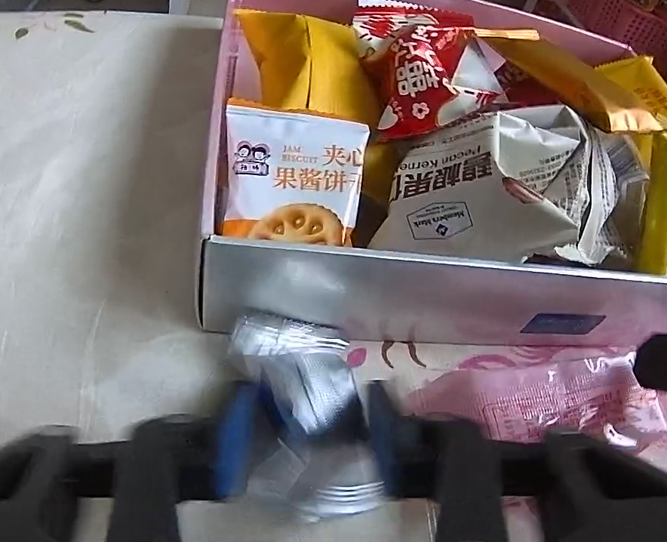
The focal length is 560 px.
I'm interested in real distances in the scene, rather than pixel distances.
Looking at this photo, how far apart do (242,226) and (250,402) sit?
0.065m

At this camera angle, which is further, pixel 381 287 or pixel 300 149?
pixel 300 149

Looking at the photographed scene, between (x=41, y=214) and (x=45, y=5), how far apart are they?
0.822 m

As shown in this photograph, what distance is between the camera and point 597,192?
0.206 m

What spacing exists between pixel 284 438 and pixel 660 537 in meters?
0.097

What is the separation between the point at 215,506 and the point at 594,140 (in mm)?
192

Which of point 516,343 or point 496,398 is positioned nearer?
point 496,398

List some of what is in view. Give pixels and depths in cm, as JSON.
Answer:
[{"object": "crumpled silver packet", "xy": [311, 392], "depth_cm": 14.2}, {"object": "pink box", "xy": [461, 302], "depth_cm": 17.2}, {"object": "flat pink packet", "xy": [521, 400], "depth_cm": 17.1}]

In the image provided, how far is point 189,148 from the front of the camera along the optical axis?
0.740 feet

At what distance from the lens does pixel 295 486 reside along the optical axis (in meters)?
0.139

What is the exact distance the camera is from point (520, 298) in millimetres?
173

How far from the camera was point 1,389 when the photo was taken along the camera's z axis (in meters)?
0.148

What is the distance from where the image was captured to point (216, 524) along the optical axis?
0.462 feet

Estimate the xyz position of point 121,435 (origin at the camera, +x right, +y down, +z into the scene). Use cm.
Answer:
(-6.1, 4.8, 15.1)

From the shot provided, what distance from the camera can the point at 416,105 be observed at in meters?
0.190

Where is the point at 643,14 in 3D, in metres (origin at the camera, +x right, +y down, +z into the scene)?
(0.507, -0.409, 0.739)

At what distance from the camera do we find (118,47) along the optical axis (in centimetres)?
25.8

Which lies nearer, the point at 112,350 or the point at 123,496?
the point at 123,496
